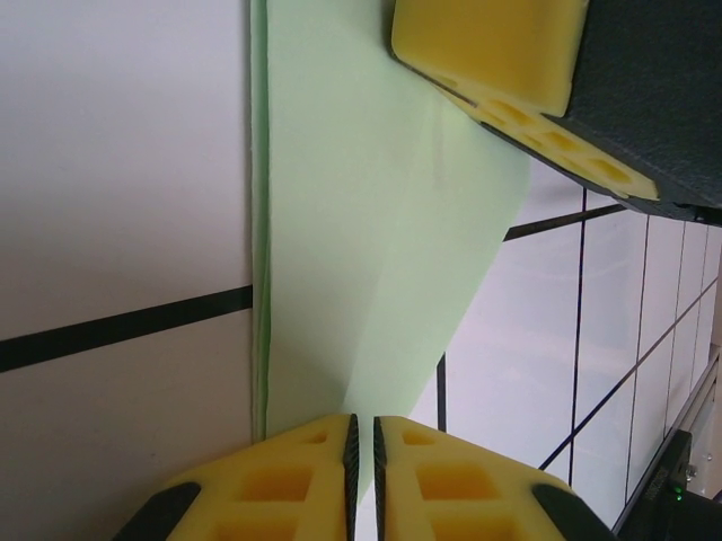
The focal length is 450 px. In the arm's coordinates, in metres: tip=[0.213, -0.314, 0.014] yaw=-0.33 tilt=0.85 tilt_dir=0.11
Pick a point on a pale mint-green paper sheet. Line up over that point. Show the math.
Pale mint-green paper sheet: at (395, 203)
Spot straight below the gripper: (343, 424)
Error right in the image ≈ 0.016 m
Error up in the image ≈ 0.049 m
Image right, in the arm's axes = (cos(yaw), sin(yaw)) = (cos(-0.33), sin(-0.33)) = (0.946, -0.324)
Image up, in the arm's axes = (-sin(yaw), cos(yaw)) = (0.324, 0.946)
Move = error right × image right + error up × image up = 0.016 × (0.946, -0.324) + 0.049 × (0.324, 0.946) = (0.031, 0.041) m
Goal = tip + move = (0.213, -0.314) + (0.031, 0.041) = (0.244, -0.273) m
Length of the move = √(0.031² + 0.041²) = 0.051 m
Lined up already (within 0.02 m)? 0.051 ≥ 0.02, so no
